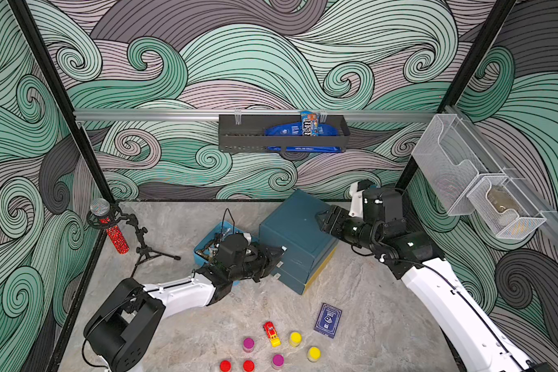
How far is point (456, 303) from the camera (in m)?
0.448
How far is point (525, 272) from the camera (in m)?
0.705
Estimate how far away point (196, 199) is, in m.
1.270
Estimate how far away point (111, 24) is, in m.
0.792
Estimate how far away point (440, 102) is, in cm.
95.2
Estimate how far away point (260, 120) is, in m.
0.959
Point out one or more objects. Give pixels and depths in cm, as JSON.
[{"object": "blue playing card box", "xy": [328, 319], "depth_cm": 89.1}, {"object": "blue snack packet", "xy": [288, 128], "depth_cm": 94.1}]
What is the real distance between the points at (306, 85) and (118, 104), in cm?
60.2
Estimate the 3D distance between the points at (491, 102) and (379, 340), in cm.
72.2
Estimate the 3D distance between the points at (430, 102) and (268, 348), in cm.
92.8
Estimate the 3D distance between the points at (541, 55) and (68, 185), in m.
1.318
